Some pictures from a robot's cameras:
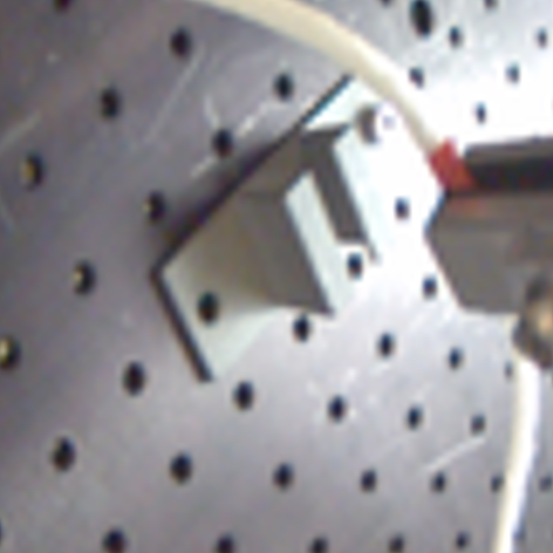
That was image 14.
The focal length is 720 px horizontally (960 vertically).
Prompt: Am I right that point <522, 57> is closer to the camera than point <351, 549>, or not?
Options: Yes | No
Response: No

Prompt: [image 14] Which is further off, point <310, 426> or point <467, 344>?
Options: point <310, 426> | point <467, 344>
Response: point <467, 344>

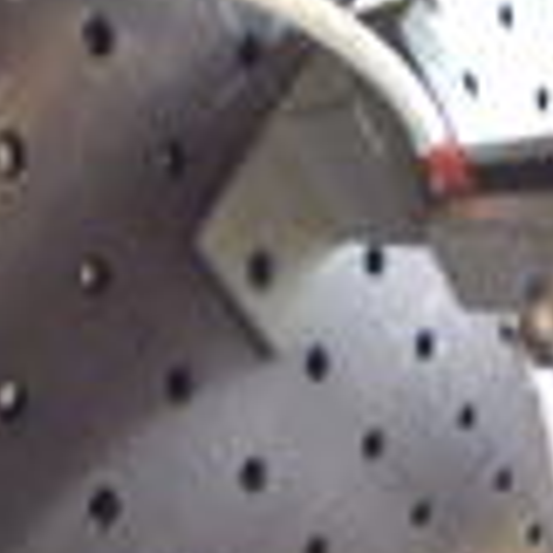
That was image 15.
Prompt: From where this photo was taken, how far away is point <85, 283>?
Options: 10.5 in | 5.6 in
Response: 5.6 in

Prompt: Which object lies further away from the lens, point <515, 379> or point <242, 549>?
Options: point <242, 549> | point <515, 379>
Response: point <515, 379>

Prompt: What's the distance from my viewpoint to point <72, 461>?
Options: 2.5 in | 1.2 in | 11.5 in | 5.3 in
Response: 5.3 in

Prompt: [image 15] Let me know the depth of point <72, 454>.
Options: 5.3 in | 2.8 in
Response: 5.3 in

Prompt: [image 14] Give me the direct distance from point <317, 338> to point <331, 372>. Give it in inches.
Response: 0.4 in

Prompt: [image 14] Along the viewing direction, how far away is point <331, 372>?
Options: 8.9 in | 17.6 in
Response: 8.9 in

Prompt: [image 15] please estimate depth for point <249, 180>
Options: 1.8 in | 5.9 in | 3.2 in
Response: 5.9 in

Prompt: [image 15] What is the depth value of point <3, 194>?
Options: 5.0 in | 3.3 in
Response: 5.0 in

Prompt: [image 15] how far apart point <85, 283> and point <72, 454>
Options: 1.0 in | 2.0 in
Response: 1.0 in

